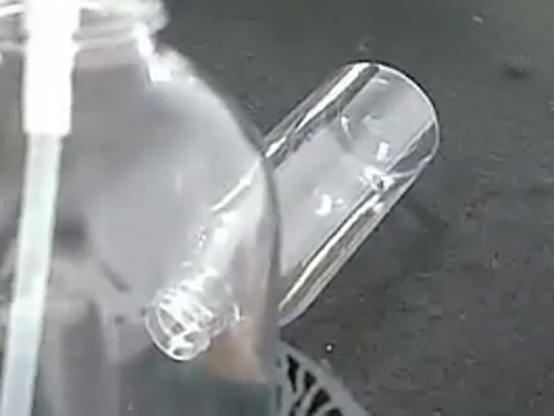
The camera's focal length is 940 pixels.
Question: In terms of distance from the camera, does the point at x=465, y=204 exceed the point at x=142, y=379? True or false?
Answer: true

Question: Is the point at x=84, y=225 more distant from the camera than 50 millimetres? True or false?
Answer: true

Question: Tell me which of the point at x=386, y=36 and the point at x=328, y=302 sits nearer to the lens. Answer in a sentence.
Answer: For the point at x=386, y=36 versus the point at x=328, y=302, closer to the camera is the point at x=328, y=302.

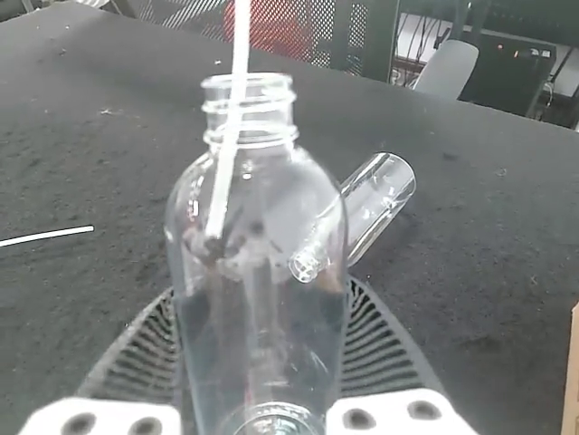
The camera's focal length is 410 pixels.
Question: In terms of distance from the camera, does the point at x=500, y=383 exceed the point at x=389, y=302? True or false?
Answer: false

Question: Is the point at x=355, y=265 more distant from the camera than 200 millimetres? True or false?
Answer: true

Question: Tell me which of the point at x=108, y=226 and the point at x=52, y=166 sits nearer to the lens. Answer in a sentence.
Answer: For the point at x=108, y=226 versus the point at x=52, y=166, closer to the camera is the point at x=108, y=226.

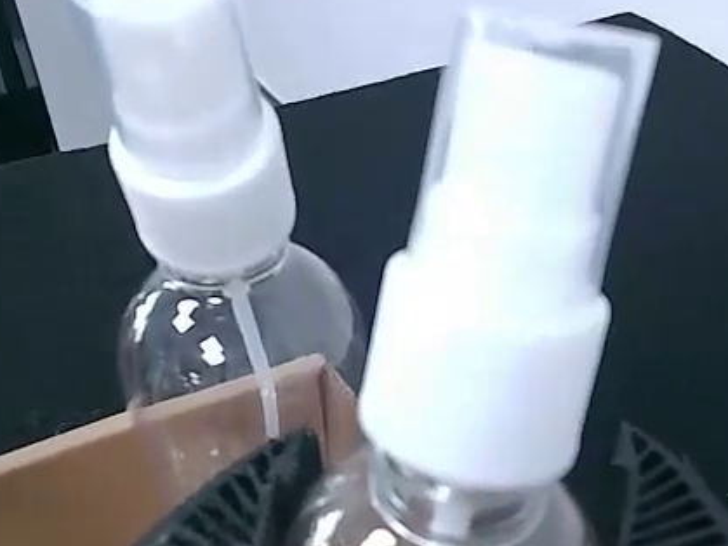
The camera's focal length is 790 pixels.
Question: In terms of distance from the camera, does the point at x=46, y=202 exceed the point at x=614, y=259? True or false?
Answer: true

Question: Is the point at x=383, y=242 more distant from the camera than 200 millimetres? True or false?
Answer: true

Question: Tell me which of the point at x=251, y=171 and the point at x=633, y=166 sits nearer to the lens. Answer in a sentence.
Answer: For the point at x=251, y=171 versus the point at x=633, y=166, closer to the camera is the point at x=251, y=171.

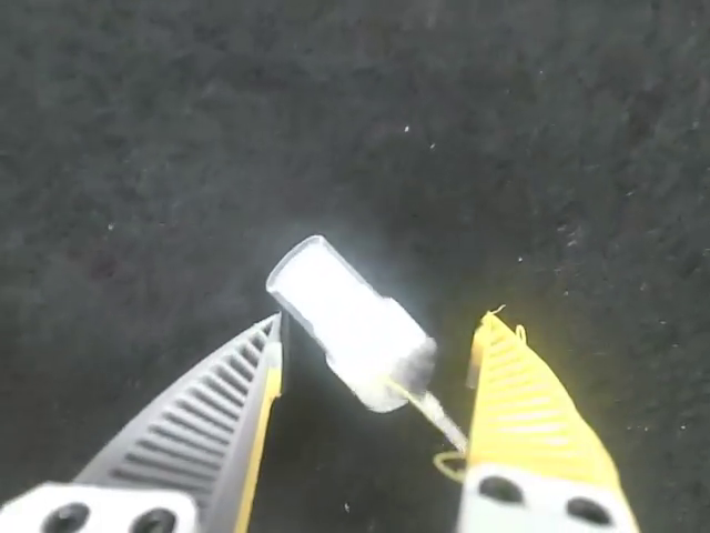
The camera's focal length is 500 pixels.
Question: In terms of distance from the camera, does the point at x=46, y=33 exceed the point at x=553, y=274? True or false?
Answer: false

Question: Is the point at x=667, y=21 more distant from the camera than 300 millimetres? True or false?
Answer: false

